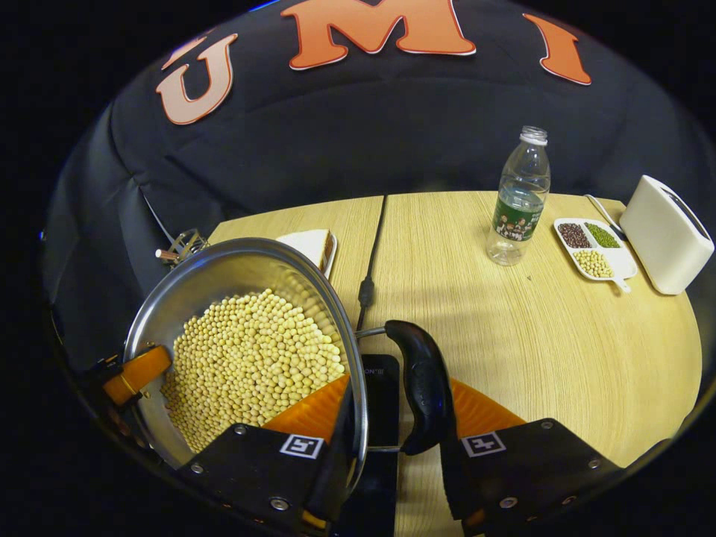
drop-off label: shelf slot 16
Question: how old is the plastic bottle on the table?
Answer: I can't tell the bottle's age from a photo.

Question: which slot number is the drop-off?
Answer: The drop-off is shelf slot 16.

Question: depth of the spot at [382, 403]
In millimeters, please. Roughly is fine. Return JSON.
Answer: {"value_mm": 217}

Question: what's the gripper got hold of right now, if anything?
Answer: It looks to be gripping the black handle of a metal pot.

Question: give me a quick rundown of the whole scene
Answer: A gripper is working at a light wooden table, with a metal pot full of pale yellow beans on the left. Further right are a clear bottle with a green label, a white divided dish of beans and a white appliance that looks like a toaster. Behind the table is a dark cloth backdrop with large orange letters on it.

Question: is the camera less than 600 mm away from the spot at pixel [462, 256]
Return JSON.
Answer: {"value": true}

